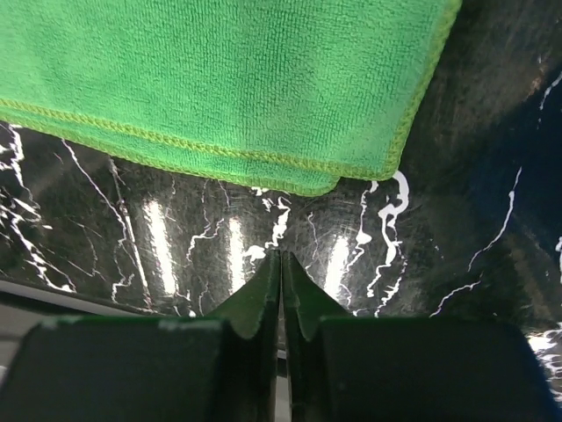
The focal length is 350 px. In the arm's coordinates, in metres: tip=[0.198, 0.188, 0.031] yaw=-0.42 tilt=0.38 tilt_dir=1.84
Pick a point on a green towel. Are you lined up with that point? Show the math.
Green towel: at (291, 96)
Where the gripper would land: (292, 228)
Offset right in the picture ≈ 0.002 m
Offset up in the picture ≈ 0.066 m
Picture right, in the arm's axes = (cos(yaw), sin(yaw)) = (cos(-0.42), sin(-0.42)) = (0.913, -0.408)
Picture up, in the arm's axes = (-sin(yaw), cos(yaw)) = (0.408, 0.913)
Move = offset right · picture right + offset up · picture up = 0.002 · (0.913, -0.408) + 0.066 · (0.408, 0.913) = (0.029, 0.059) m
Goal = tip + move = (0.198, 0.188) + (0.029, 0.059) = (0.227, 0.247) m
Length of the move = √(0.029² + 0.059²) = 0.066 m
Lined up (within 0.02 m)? 0.066 ≥ 0.02, so no
